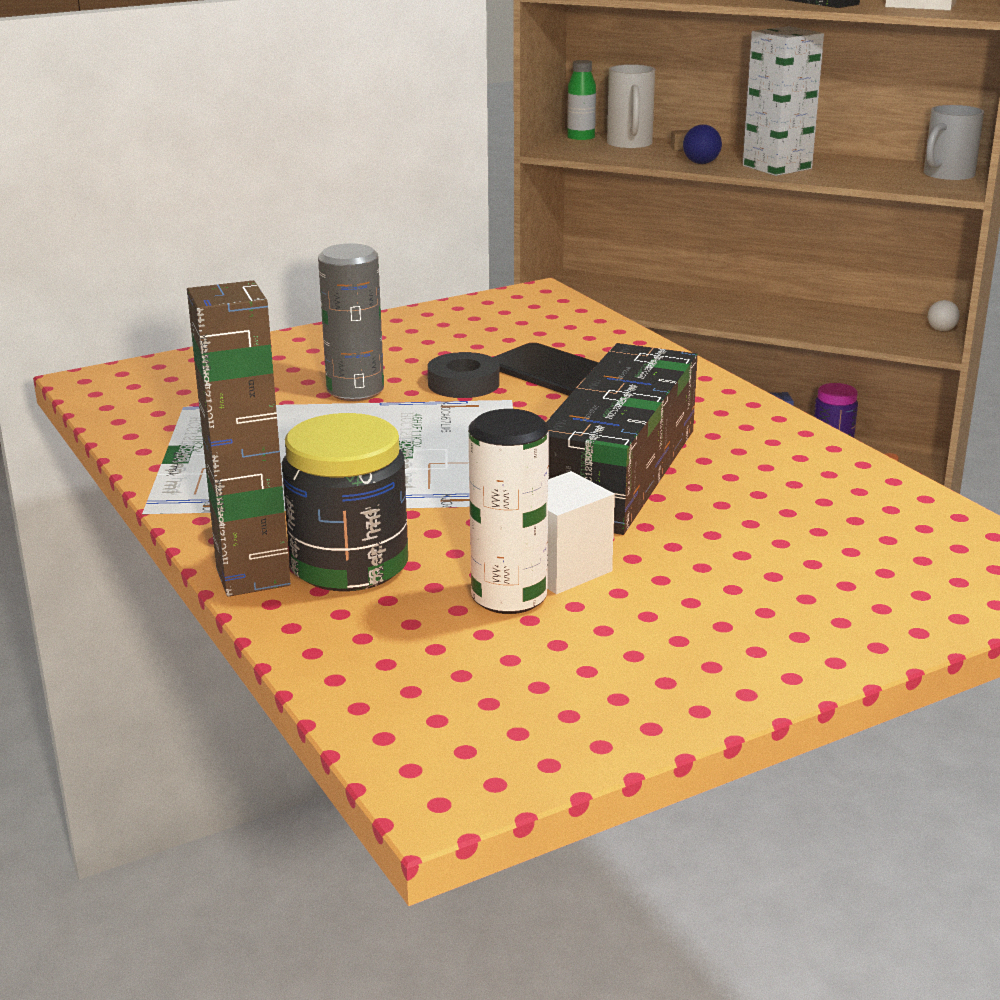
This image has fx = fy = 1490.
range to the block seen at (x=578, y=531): 104 cm
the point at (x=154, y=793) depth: 188 cm
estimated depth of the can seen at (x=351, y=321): 132 cm
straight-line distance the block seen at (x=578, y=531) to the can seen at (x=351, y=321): 38 cm
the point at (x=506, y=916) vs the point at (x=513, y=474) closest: the point at (x=513, y=474)
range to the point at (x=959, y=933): 178 cm
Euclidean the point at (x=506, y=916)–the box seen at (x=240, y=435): 99 cm
